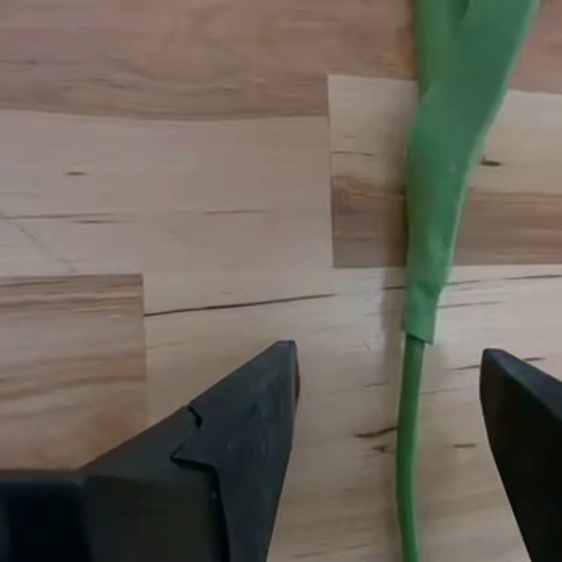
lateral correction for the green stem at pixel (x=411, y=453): Right 0.3cm.
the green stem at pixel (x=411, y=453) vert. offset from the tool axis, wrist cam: Down 1.2cm.
